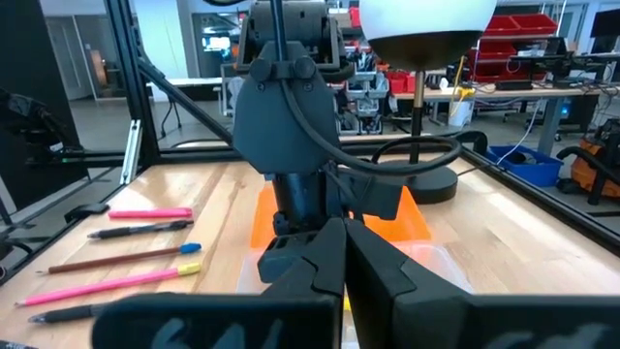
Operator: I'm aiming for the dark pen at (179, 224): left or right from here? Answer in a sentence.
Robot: It's left for the dark pen at (179, 224).
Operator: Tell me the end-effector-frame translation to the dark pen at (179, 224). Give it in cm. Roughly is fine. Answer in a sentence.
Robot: You'd move 21 centimetres left, 17 centimetres down and 31 centimetres forward.
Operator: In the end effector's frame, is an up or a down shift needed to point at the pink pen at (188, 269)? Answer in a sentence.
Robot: Move down.
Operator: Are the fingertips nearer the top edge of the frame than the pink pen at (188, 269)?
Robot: Yes.
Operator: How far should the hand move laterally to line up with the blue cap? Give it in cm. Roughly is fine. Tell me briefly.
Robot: Roughly 17 centimetres left for the blue cap.
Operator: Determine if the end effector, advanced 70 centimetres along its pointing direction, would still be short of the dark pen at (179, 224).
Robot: No
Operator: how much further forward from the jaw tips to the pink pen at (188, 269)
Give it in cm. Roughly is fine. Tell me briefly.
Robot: About 20 centimetres.
